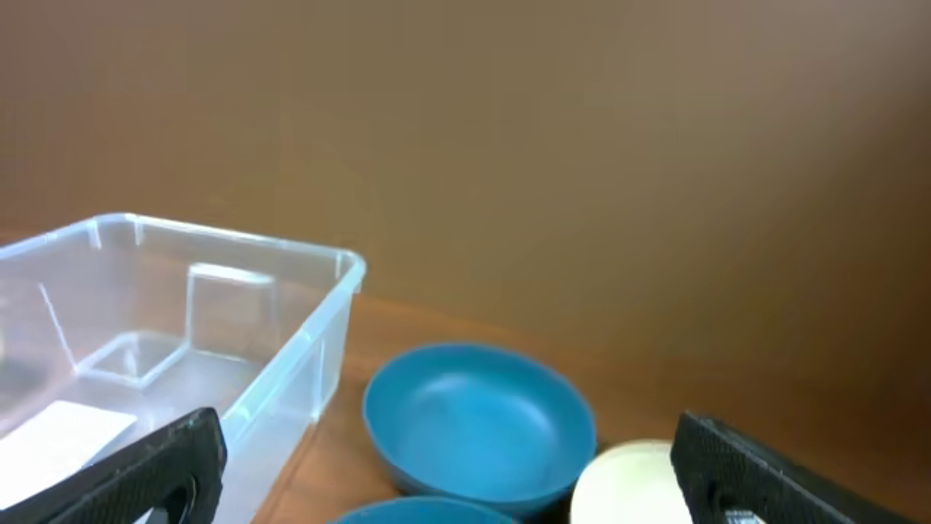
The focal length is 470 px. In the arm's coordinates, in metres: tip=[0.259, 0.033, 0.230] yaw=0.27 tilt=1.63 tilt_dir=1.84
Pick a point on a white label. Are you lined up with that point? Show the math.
White label: at (60, 438)
Where the gripper would land if lowered vertically: below the picture
Error right in the picture ≈ -0.285 m
Error up in the picture ≈ 0.217 m
Picture right, in the arm's axes = (cos(yaw), sin(yaw)) = (cos(0.27), sin(0.27)) = (0.964, 0.267)
Picture up, in the arm's axes = (-sin(yaw), cos(yaw)) = (-0.267, 0.964)
Move = error right × picture right + error up × picture up = -0.285 × (0.964, 0.267) + 0.217 × (-0.267, 0.964) = (-0.333, 0.133) m
Target = tip + move = (0.259, 0.033) + (-0.333, 0.133) = (-0.074, 0.166) m
Length of the move = √((-0.333)² + 0.133²) = 0.359 m
Lined up (within 0.02 m)? 0.359 ≥ 0.02, so no
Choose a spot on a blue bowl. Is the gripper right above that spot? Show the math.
Blue bowl: at (480, 422)
Where the gripper would land if lowered vertically: below the picture
Error right in the picture ≈ 0.053 m
Error up in the picture ≈ 0.297 m
Picture right, in the arm's axes = (cos(yaw), sin(yaw)) = (cos(0.27), sin(0.27)) = (0.964, 0.267)
Picture up, in the arm's axes = (-sin(yaw), cos(yaw)) = (-0.267, 0.964)
Move = error right × picture right + error up × picture up = 0.053 × (0.964, 0.267) + 0.297 × (-0.267, 0.964) = (-0.028, 0.300) m
Target = tip + move = (0.259, 0.033) + (-0.028, 0.300) = (0.231, 0.333) m
Length of the move = √((-0.028)² + 0.300²) = 0.301 m
Lined up (within 0.02 m)? 0.301 ≥ 0.02, so no
